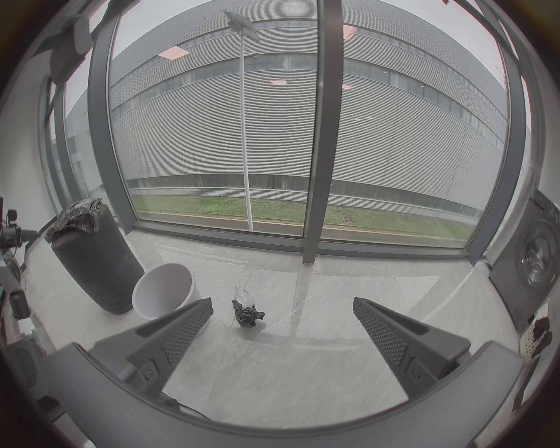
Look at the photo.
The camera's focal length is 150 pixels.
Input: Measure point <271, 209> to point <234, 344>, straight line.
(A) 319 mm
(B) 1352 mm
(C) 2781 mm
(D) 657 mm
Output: (D)
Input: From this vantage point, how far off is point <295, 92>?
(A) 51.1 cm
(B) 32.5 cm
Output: (A)
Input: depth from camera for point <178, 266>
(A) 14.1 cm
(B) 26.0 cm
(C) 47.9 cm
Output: (C)
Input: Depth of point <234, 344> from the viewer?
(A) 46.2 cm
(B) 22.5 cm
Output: (A)
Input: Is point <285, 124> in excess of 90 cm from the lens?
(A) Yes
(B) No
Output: (B)
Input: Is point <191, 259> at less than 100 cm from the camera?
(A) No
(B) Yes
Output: (B)
